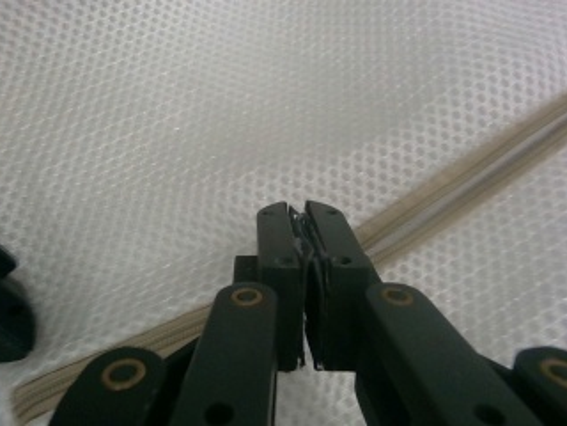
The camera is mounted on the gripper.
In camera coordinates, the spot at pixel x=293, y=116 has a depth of 0.15 m.
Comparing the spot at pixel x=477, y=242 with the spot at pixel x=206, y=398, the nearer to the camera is the spot at pixel x=206, y=398.
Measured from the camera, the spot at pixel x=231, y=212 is 0.11 m away.
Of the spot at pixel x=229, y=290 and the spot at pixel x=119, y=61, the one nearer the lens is the spot at pixel x=229, y=290.
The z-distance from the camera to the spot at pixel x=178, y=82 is 0.14 m.
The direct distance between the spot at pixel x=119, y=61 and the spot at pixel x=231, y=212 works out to 0.08 m.
